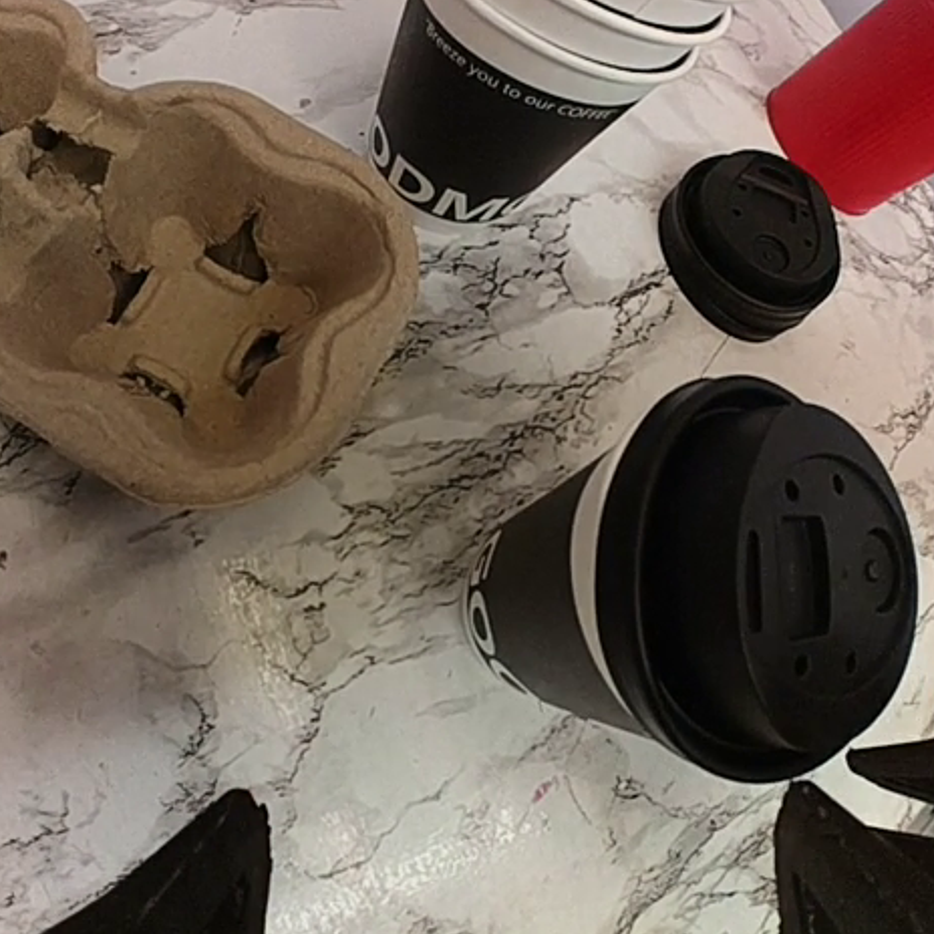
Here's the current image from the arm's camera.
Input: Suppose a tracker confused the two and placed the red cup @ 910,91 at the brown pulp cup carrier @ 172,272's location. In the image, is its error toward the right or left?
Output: Left.
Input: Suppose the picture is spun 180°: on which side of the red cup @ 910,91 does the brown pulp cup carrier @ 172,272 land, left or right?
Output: Right.
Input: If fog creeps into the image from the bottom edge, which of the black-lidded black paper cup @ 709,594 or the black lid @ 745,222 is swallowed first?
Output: The black-lidded black paper cup.
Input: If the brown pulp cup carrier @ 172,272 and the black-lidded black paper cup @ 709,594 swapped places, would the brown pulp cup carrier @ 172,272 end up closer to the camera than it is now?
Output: Yes.
